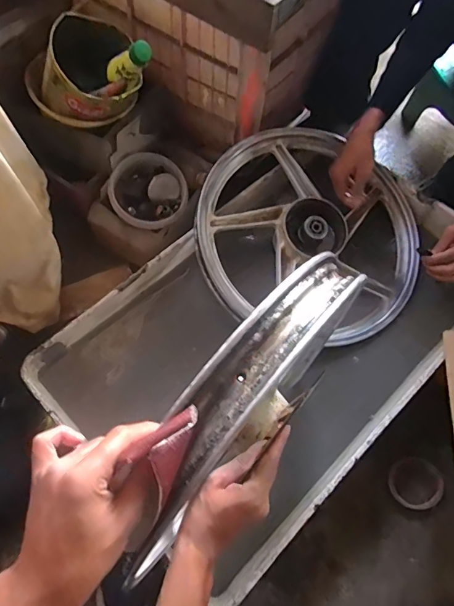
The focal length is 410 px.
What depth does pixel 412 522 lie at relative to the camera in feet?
2.235

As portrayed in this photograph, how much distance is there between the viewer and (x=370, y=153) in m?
0.767

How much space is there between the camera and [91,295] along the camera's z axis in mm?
868

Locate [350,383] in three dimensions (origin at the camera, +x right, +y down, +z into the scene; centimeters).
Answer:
(22.0, 14.4, 74.3)

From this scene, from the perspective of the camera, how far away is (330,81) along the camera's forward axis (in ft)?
3.164

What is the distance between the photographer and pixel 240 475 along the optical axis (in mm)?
428

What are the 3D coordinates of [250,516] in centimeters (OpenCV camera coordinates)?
(2.3, 21.1, 41.0)

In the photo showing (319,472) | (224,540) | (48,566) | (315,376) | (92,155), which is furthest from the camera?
(92,155)

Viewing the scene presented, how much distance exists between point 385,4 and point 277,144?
0.352 metres

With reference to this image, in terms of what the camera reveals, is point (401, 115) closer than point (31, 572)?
No

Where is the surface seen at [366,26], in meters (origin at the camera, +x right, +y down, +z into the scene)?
(0.294, -0.582, 0.873)

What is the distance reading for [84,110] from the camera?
0.746 metres

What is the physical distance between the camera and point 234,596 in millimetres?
550

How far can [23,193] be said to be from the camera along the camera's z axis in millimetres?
661

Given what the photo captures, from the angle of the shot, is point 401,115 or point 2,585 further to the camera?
point 401,115

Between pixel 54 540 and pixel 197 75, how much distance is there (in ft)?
2.739

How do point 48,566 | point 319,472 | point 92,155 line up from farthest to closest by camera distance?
point 92,155 → point 319,472 → point 48,566

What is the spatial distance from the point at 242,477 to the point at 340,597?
1.247 feet

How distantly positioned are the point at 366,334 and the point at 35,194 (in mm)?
649

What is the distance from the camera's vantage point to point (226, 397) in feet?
1.103

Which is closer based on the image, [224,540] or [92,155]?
[224,540]

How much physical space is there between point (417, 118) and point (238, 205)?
58.7 centimetres

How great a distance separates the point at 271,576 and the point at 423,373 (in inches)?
16.37
